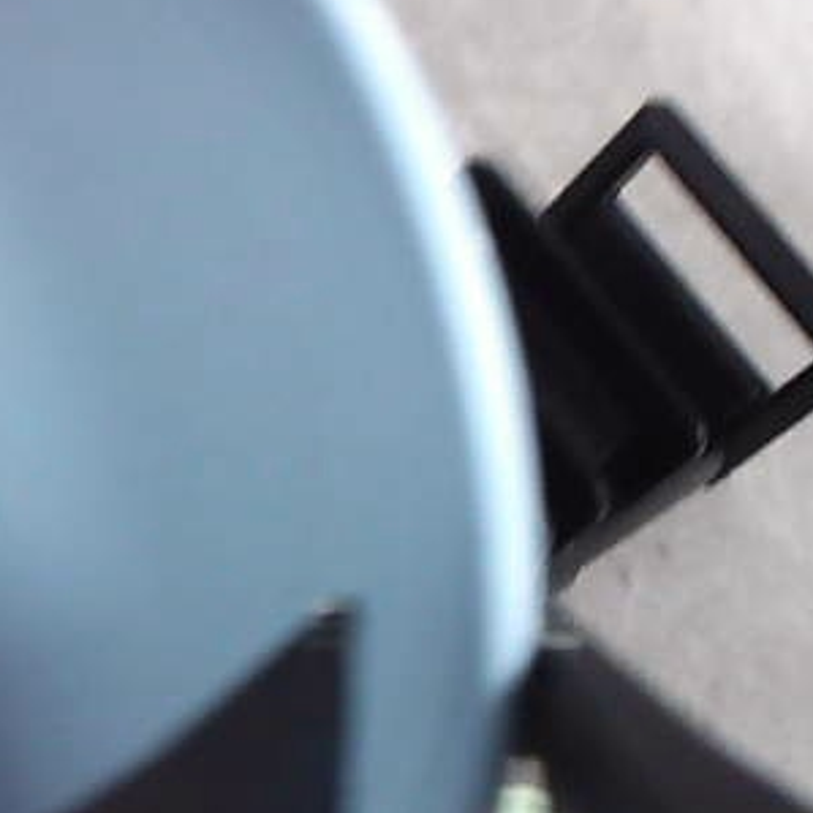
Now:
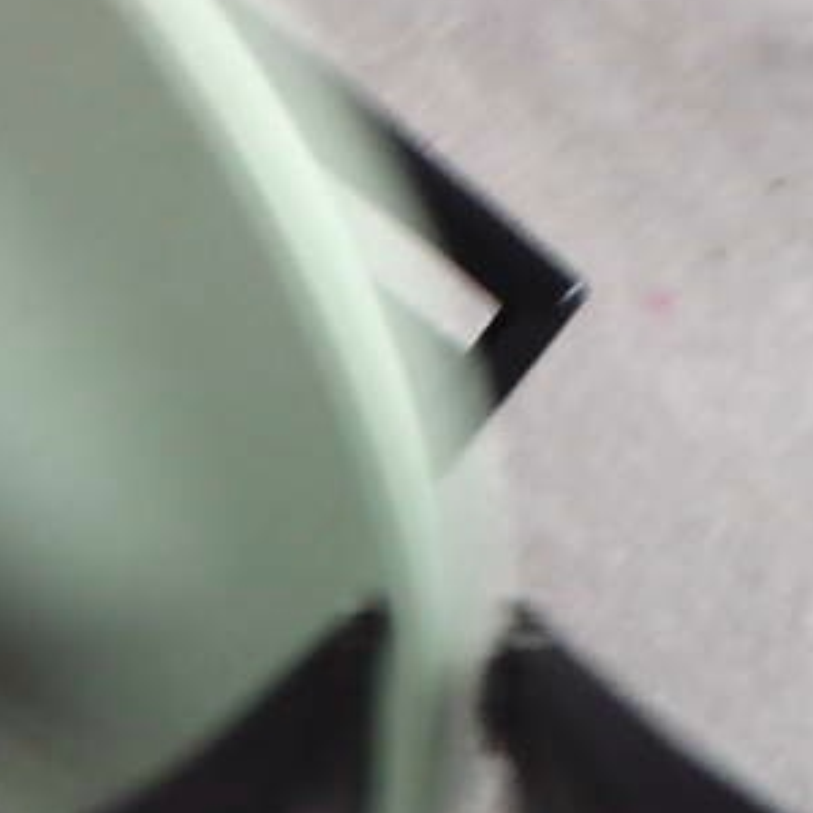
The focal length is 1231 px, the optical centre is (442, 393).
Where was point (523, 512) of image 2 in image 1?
[764, 522]
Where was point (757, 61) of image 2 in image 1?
out of view
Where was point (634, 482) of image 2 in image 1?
out of view
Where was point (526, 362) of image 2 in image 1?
out of view
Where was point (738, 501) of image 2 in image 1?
out of view
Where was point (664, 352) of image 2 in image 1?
out of view
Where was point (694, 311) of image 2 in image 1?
out of view
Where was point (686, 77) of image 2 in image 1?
out of view
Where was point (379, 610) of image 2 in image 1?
on the gripper
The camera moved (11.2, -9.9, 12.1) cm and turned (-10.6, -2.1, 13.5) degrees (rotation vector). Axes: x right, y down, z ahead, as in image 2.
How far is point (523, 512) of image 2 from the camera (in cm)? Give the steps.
In image 1: (764, 522)
Lens distortion: small
With the camera's turn undone = (764, 522) rotated by (10.6, 2.1, -13.5) degrees = (808, 210)
Shift in y = 210 - 512 = -302 px
Pixels from centre = 210 - 393 = -183 px
Depth = (focal length * move down - pixels from centre * move ahead) / shift = (1231 * (-9.9) - (-183) * 12.1) / (-302) = (-12186.9 - (-2214.3)) / (-302) = -9972.6 / (-302) = 33.0 cm
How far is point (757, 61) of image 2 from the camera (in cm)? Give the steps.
In image 1: out of view, so can't triangulate
Depth by eye ~ 48.7 cm
